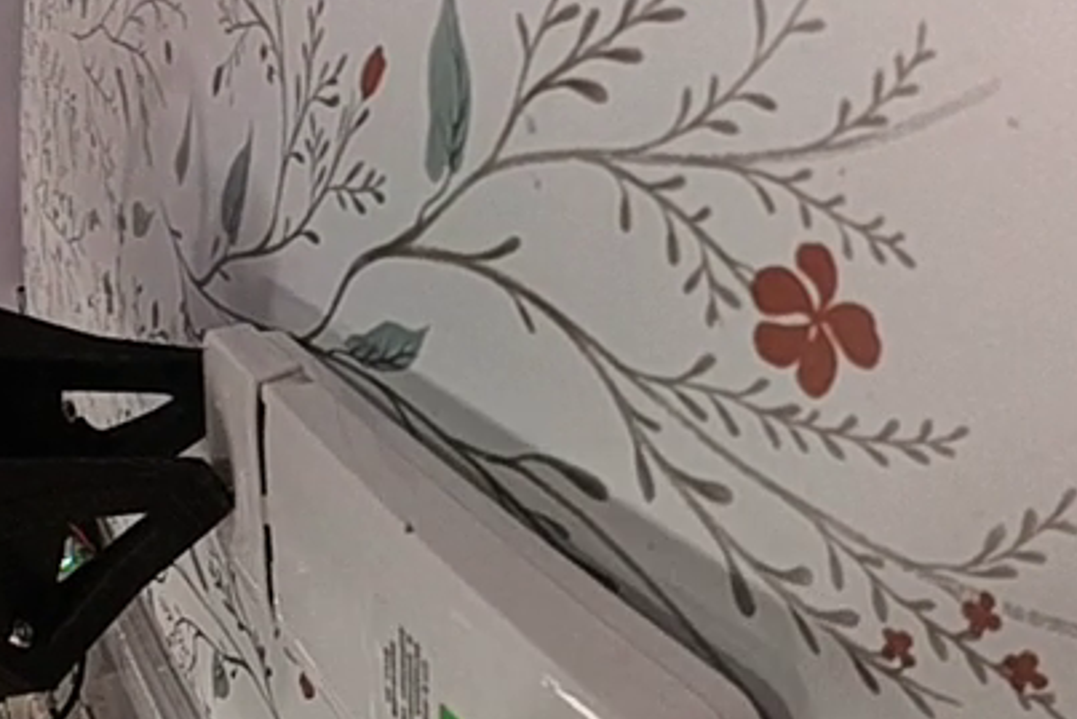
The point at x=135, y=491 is 3.5 centimeters above the work surface.
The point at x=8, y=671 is 6.9 centimeters above the work surface.
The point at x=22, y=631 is 6.3 centimeters above the work surface.
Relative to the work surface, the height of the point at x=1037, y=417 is 0.0 centimeters.
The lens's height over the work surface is 7.0 centimeters.
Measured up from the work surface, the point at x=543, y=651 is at 1.7 centimeters.
